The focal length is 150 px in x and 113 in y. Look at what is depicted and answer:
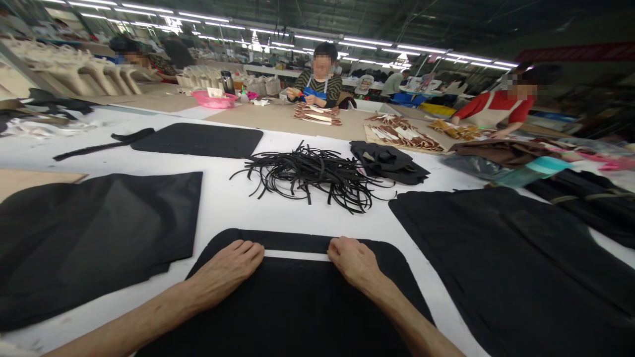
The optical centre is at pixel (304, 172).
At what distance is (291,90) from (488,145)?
1.22 m

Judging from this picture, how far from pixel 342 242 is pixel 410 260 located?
194 millimetres

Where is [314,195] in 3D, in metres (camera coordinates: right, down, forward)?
(0.030, 0.094, 0.473)

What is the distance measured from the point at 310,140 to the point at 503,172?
0.84 m

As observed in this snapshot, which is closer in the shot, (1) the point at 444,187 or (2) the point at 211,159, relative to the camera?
(2) the point at 211,159

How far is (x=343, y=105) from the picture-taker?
1.86m

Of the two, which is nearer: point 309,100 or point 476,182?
point 476,182

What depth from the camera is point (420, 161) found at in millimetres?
790

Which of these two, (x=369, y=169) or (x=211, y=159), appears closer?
(x=211, y=159)

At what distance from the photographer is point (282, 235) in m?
0.36

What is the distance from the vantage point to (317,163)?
20.07 inches

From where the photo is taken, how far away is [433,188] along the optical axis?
60.9cm

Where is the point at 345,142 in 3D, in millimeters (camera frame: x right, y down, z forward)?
(213, -204, 810)

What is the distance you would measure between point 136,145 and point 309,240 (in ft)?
2.47

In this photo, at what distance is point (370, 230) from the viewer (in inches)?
15.61

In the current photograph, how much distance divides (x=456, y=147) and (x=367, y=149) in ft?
1.62

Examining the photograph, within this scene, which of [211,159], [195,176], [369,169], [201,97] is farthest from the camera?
[201,97]

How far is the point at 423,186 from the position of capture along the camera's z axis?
605 mm

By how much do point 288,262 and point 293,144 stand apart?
59.7 centimetres

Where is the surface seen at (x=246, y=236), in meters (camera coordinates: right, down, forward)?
(-0.130, 0.190, 0.341)

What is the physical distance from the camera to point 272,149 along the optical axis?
2.210 ft

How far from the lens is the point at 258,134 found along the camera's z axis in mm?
776

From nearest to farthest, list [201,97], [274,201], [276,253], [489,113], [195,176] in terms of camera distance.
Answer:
[276,253] < [274,201] < [195,176] < [201,97] < [489,113]
